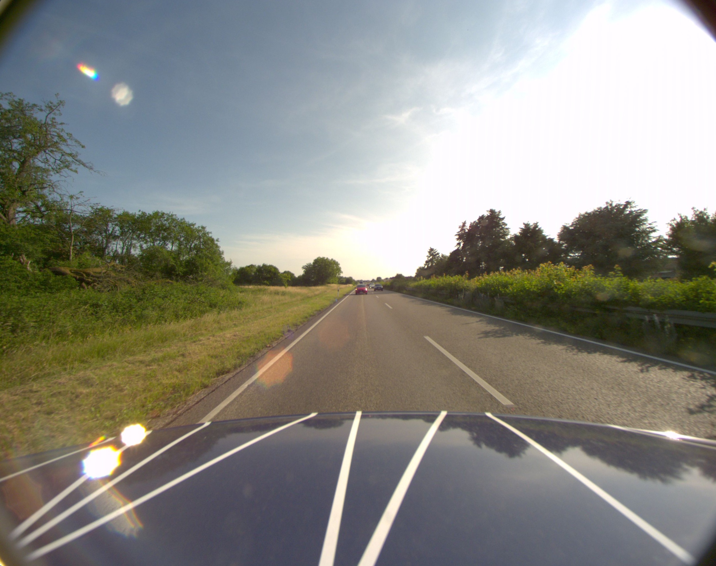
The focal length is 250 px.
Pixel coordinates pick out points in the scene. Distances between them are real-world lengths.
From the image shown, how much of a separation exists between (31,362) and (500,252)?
51693 mm

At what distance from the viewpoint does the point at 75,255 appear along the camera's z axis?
62.5 feet

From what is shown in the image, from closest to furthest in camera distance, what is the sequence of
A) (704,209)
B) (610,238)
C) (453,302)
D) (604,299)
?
(604,299)
(453,302)
(704,209)
(610,238)

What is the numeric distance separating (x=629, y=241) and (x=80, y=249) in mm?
58976

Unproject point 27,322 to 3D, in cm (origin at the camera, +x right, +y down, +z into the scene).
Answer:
(-943, 103, 715)

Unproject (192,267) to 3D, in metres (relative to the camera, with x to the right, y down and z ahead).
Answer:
(-16.98, -1.83, 25.61)

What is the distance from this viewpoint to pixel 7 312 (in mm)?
7153

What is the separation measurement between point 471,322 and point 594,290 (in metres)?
3.72

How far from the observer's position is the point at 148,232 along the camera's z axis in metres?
24.8

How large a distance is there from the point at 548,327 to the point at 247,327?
1155 centimetres

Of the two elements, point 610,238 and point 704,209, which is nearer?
point 704,209

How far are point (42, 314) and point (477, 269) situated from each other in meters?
61.1

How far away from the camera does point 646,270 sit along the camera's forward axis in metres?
31.3

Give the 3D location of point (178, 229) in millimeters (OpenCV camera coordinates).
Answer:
(-18396, -5703, 25480)

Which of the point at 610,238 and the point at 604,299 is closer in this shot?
the point at 604,299

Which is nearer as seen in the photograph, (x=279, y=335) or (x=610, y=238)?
(x=279, y=335)

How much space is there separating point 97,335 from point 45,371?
128 inches

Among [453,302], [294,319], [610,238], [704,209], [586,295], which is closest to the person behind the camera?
[586,295]

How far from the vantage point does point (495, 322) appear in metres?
9.63

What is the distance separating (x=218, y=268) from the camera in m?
27.2

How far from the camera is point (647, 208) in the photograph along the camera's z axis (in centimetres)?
3044

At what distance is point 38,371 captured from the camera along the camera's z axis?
210 inches

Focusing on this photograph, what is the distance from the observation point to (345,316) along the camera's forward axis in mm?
12617
